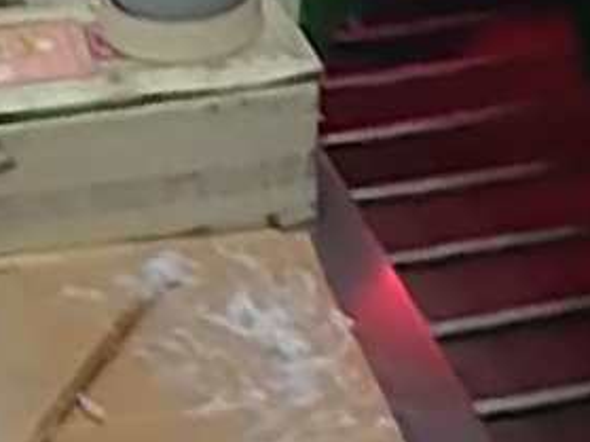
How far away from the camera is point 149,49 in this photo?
2.523 ft

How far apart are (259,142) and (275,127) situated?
1.1cm

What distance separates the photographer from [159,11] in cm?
77.8

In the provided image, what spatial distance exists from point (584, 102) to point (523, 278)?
135 mm

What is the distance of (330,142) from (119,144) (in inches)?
10.17

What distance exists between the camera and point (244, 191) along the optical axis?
787mm

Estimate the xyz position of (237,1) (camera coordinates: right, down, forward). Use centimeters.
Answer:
(-2.9, -11.1, 78.5)

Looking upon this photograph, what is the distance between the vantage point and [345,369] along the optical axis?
70.8cm

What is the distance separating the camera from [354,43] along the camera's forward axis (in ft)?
3.40

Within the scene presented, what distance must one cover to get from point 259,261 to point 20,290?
0.12m

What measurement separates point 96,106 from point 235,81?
0.07 m

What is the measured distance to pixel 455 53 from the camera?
3.519 ft

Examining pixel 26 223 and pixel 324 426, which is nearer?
pixel 324 426

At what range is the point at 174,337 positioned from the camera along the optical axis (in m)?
0.73

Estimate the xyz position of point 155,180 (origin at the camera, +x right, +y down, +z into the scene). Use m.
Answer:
(-0.071, -0.020, 0.783)

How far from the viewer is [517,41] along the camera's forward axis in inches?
42.04

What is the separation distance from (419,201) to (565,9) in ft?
0.70

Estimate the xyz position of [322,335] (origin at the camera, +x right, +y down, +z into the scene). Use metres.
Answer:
(0.013, 0.054, 0.735)

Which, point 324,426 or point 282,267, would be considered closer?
point 324,426

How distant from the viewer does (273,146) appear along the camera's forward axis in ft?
2.59
